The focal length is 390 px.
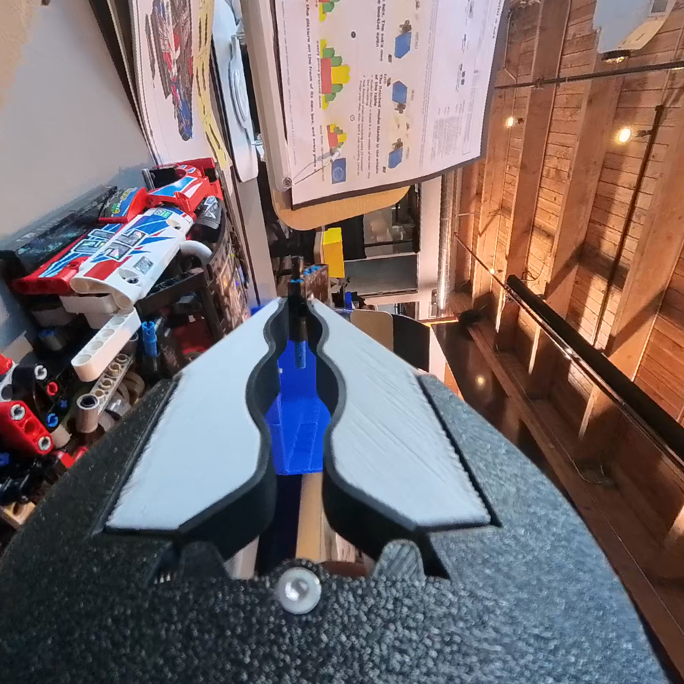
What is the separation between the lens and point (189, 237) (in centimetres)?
21.8

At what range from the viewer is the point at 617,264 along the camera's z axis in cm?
413.1

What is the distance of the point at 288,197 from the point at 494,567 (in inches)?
20.64

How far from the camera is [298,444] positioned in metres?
0.533

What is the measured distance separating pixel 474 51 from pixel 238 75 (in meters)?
0.365

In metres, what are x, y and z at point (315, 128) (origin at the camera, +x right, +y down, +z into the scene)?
(-0.038, -0.274, 0.495)

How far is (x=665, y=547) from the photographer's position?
3500mm

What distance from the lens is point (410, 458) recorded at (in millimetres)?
77

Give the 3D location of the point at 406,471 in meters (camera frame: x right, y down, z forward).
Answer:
(0.011, 0.024, 0.074)

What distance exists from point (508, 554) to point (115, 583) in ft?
0.194

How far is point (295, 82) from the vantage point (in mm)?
454

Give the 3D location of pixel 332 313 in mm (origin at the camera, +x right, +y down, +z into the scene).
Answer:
(-4, -9, 125)

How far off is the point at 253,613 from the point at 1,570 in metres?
0.039

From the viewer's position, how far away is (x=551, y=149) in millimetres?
5167

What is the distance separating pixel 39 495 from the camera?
0.122 metres

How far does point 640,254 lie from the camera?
3473mm

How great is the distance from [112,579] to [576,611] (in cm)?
6.5

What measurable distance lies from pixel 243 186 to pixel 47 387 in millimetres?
501
